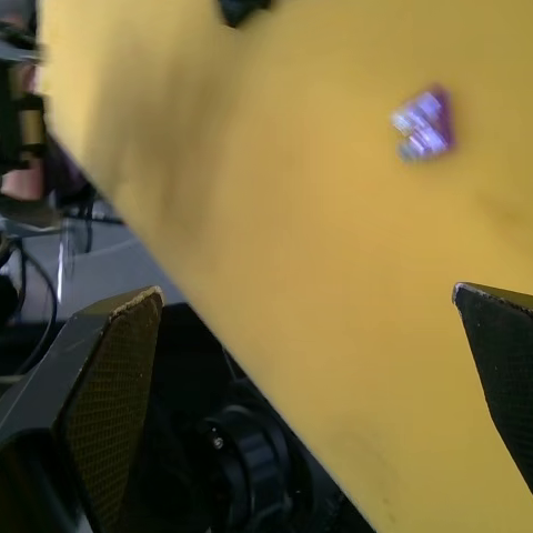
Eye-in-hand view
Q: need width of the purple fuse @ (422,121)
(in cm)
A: approximately 1.6 cm
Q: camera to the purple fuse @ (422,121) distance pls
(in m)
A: approximately 0.132 m
